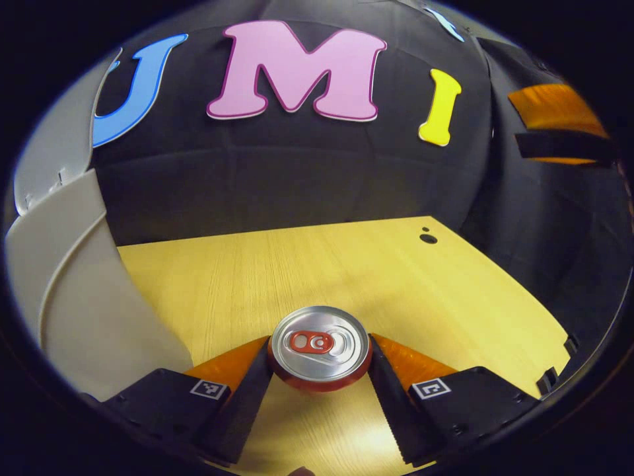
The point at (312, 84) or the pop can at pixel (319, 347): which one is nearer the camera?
pop can at pixel (319, 347)
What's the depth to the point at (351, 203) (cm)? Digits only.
59.2
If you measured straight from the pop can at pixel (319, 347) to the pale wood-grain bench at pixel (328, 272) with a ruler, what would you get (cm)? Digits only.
34.7
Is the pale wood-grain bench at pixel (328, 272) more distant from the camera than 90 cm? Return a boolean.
False
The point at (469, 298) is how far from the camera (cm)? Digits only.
37.0
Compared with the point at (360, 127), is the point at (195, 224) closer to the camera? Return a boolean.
False
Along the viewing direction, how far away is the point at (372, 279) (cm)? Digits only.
43.4
